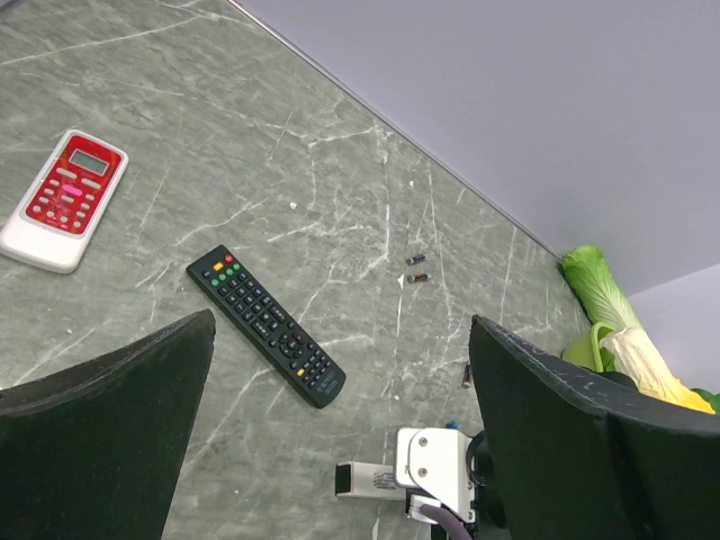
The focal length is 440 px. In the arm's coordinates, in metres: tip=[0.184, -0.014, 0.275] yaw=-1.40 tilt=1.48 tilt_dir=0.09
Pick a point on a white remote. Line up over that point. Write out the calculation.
White remote: at (48, 231)
Where the gripper would land: (129, 445)
Gap right in the image ≈ -0.103 m
Gap up in the image ≈ 0.144 m
Image right, in the arm's axes = (cos(yaw), sin(yaw)) = (cos(-1.40), sin(-1.40)) = (0.170, -0.985)
Image up, in the arm's axes = (-sin(yaw), cos(yaw)) = (0.985, 0.170)
Move = gap right * image right + gap up * image up = -0.103 * (0.170, -0.985) + 0.144 * (0.985, 0.170) = (0.124, 0.126) m
Target = tip + move = (0.184, -0.014) + (0.124, 0.126) = (0.308, 0.112) m
Distance to move = sqrt(0.124^2 + 0.126^2) = 0.177 m
Lined up before the move (within 0.02 m)? 0.177 >= 0.02, so no
